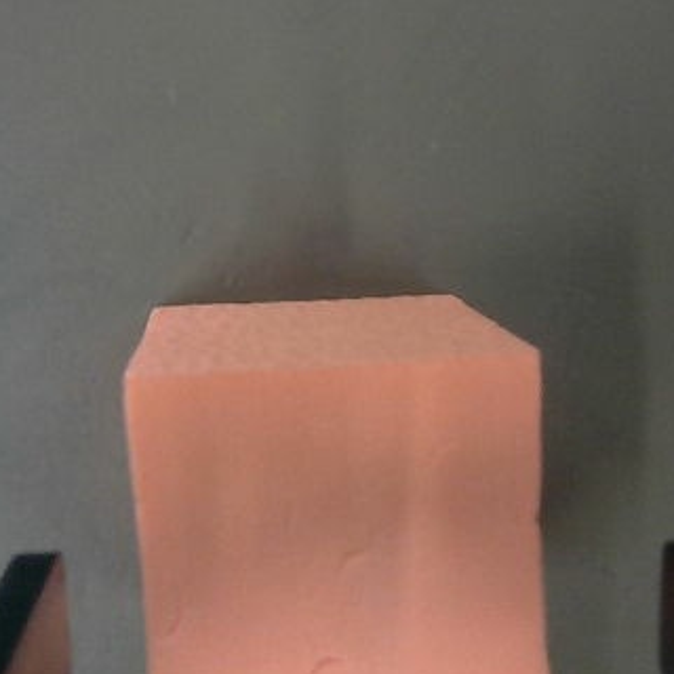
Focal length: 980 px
In the gripper's frame of reference, is the block at pixel (333, 487) up or down from the jaws' axis, and how much? Tell me briefly.
Answer:
Looks like 23 mm up.
how far sideways is the block at pixel (333, 487) from the tool tip
Tell me briefly.
Answer:
5 mm to the left or so.
